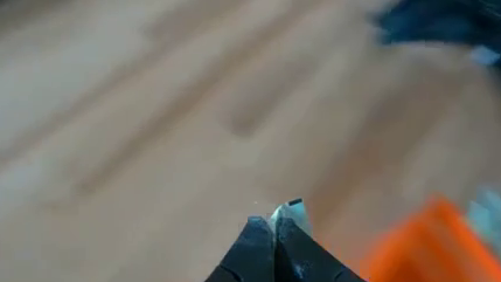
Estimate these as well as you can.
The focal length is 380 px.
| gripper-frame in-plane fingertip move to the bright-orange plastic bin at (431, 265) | right by 13 cm / down by 11 cm |
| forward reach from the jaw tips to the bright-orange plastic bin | 15 cm |
